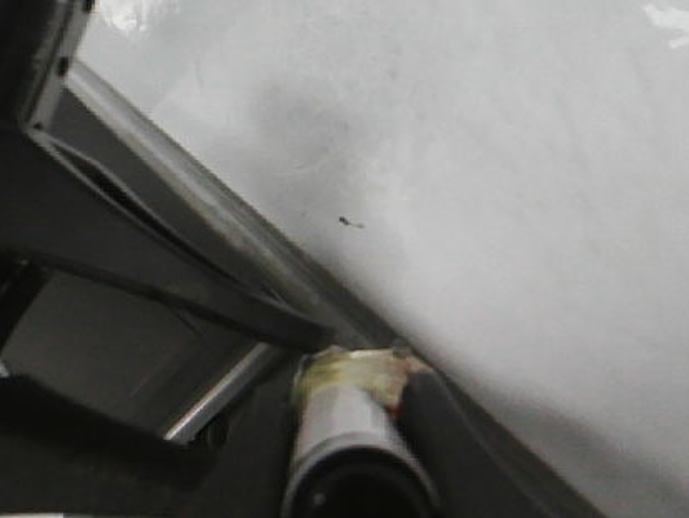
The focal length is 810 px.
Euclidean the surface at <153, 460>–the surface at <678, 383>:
4.5 in
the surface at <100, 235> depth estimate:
6.1 in
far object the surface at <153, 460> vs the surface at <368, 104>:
the surface at <368, 104>
